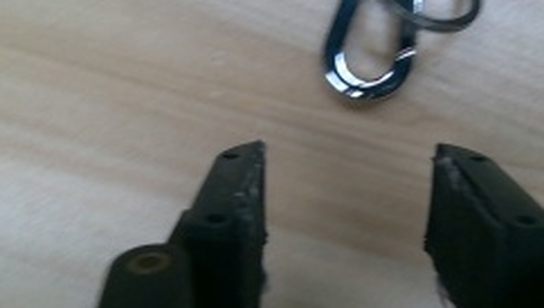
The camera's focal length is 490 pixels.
* **the point at (390, 32) z distance from camera (cm):** 13
* **the point at (30, 142) camera distance (cm):** 13
* **the point at (138, 84) camera distance (cm):** 13
* **the point at (86, 273) depth (from camera) (cm):** 13
